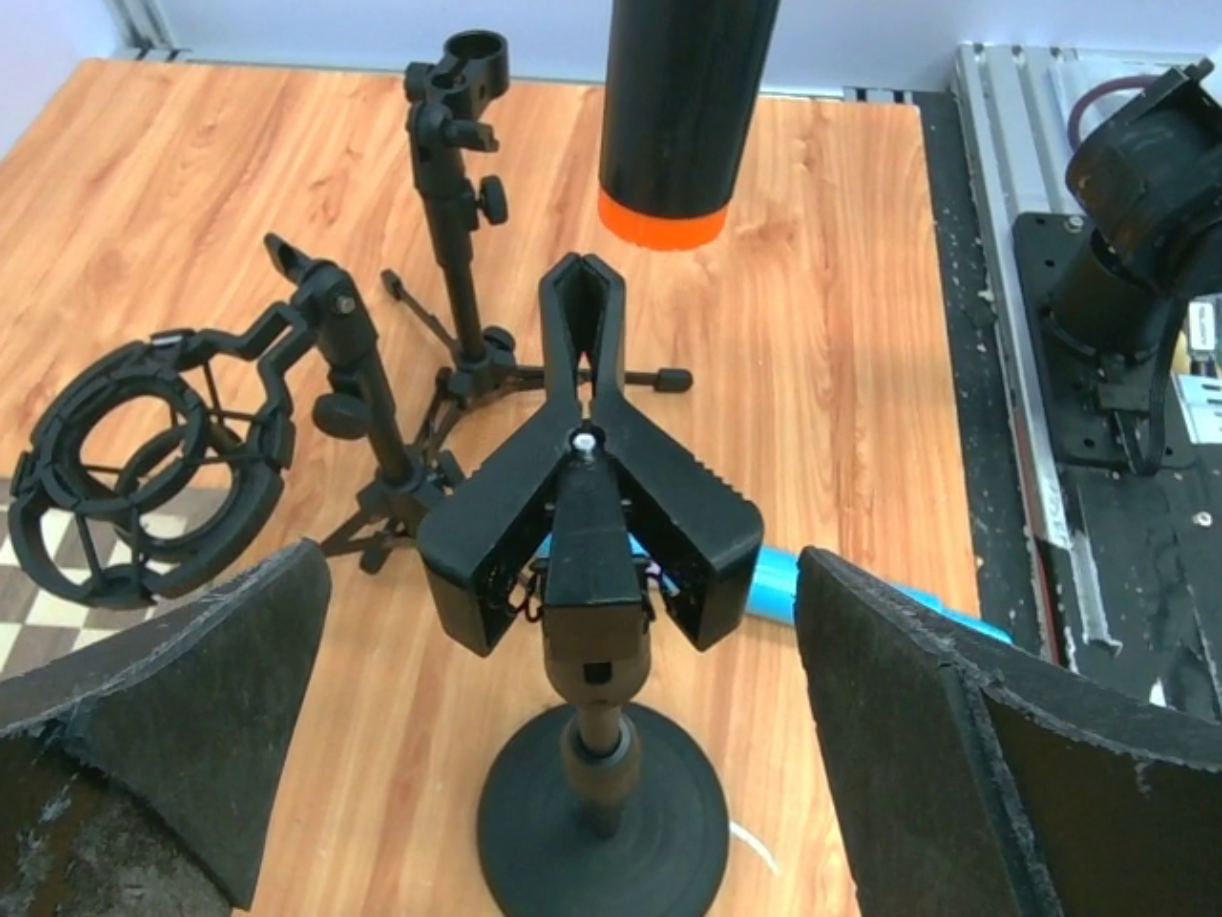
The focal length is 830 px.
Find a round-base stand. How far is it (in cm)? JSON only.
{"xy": [558, 870], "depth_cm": 34.4}
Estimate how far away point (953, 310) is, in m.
0.540
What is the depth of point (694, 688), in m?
0.398
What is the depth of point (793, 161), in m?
0.605
